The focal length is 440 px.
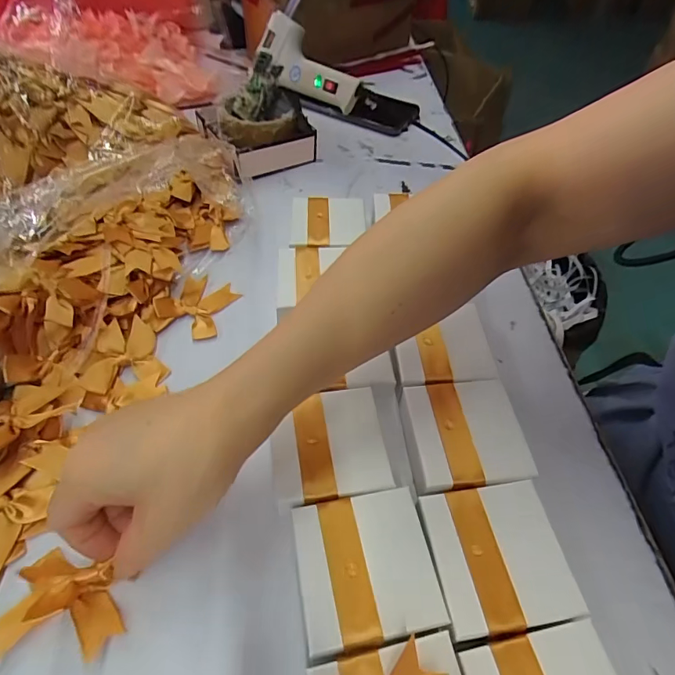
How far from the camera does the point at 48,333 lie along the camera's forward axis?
31.9 cm

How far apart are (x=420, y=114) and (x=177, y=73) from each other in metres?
0.315

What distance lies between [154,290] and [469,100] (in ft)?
3.608

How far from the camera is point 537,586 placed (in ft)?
0.765

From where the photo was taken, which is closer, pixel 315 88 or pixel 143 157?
pixel 143 157

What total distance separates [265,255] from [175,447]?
24.2cm

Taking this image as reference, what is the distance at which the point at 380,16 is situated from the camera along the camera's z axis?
67.6 cm

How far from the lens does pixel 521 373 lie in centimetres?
34.7

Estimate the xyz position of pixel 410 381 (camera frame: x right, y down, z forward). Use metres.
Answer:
(0.050, 0.030, 0.304)

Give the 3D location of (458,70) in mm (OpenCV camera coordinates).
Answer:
(290, -640, 1059)

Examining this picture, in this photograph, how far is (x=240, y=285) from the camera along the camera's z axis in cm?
38.3

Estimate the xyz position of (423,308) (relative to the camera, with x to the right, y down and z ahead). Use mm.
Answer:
(45, -15, 233)

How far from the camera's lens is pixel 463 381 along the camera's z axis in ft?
1.002

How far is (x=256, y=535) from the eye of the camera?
0.853ft

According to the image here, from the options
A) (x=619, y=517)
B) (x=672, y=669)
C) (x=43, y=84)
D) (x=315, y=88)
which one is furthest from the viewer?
(x=315, y=88)

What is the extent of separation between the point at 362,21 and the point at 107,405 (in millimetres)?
669

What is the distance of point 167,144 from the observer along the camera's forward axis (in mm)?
424

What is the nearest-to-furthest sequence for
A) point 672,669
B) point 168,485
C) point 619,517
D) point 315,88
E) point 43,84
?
point 168,485
point 672,669
point 619,517
point 43,84
point 315,88

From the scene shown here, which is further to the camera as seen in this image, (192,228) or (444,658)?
(192,228)

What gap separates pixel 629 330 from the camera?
116.2 cm

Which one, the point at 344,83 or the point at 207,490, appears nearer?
the point at 207,490

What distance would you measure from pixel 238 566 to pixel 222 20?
648 mm

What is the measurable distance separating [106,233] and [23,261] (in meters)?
0.077
